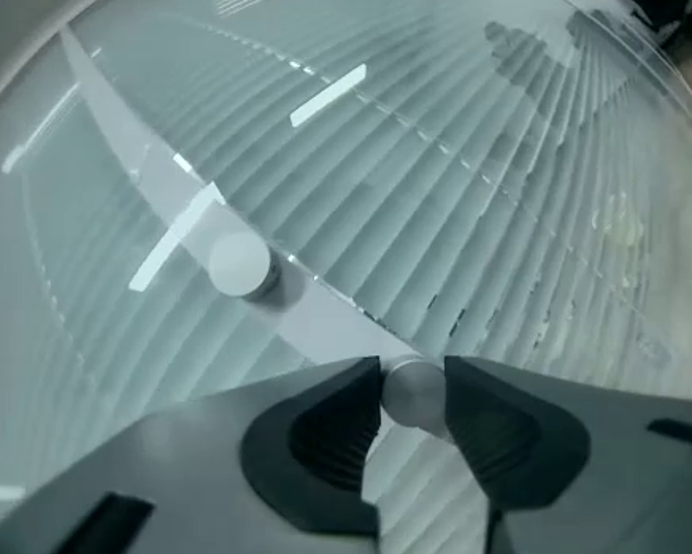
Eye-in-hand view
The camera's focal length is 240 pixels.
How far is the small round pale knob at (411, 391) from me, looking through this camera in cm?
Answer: 10.2 cm
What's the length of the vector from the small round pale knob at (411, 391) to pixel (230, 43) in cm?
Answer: 37.2 cm
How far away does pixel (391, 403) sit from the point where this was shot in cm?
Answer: 10.3 cm
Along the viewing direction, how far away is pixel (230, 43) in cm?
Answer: 20.0 cm
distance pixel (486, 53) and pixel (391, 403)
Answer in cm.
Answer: 40.3 cm
